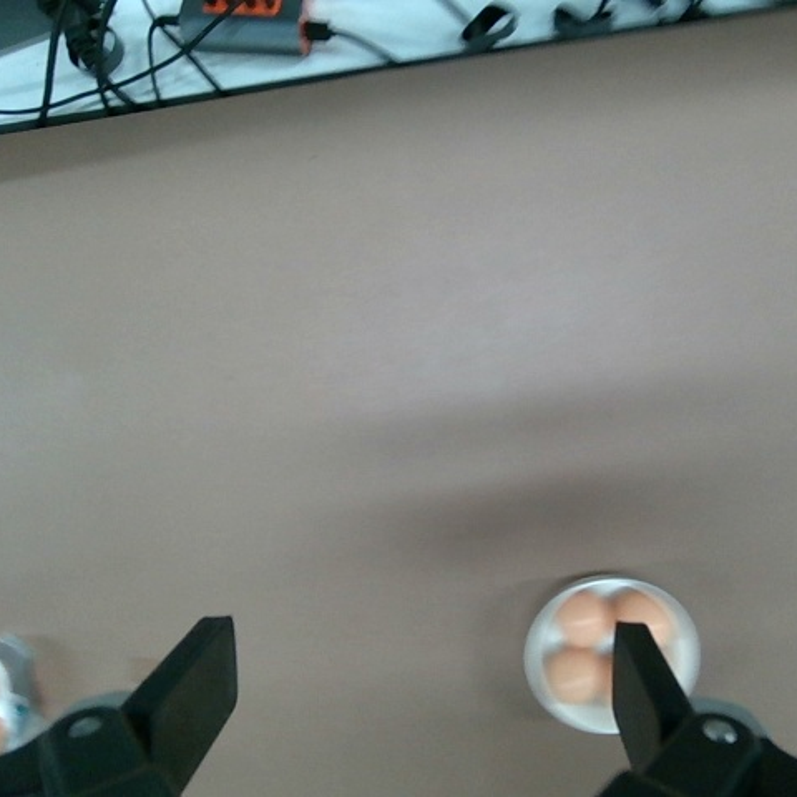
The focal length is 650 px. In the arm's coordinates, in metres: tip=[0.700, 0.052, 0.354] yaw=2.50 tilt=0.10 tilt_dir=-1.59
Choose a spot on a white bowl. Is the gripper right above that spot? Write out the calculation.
White bowl: at (591, 718)
Going straight down, the gripper lands at: (481, 460)
Error right in the picture ≈ 0.083 m
Error up in the picture ≈ -0.194 m
Picture right, in the arm's axes = (cos(yaw), sin(yaw)) = (cos(2.50), sin(2.50)) = (-0.801, 0.598)
Picture up, in the arm's axes = (-sin(yaw), cos(yaw)) = (-0.598, -0.801)
Move = error right × picture right + error up × picture up = 0.083 × (-0.801, 0.598) + (-0.194) × (-0.598, -0.801) = (0.050, 0.205) m
Goal = tip + move = (0.700, 0.052) + (0.050, 0.205) = (0.750, 0.257) m
Length of the move = √(0.050² + 0.205²) = 0.211 m
Lined up (within 0.02 m)? 0.211 ≥ 0.02, so no
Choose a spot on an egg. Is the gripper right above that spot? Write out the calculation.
Egg: at (585, 615)
Going straight down, the gripper lands at: (481, 460)
Error right in the picture ≈ 0.076 m
Error up in the picture ≈ -0.109 m
Picture right, in the arm's axes = (cos(yaw), sin(yaw)) = (cos(2.50), sin(2.50)) = (-0.801, 0.598)
Picture up, in the arm's axes = (-sin(yaw), cos(yaw)) = (-0.598, -0.801)
Move = error right × picture right + error up × picture up = 0.076 × (-0.801, 0.598) + (-0.109) × (-0.598, -0.801) = (0.004, 0.133) m
Goal = tip + move = (0.700, 0.052) + (0.004, 0.133) = (0.704, 0.185) m
Length of the move = √(0.004² + 0.133²) = 0.133 m
Lined up (within 0.02 m)? 0.133 ≥ 0.02, so no
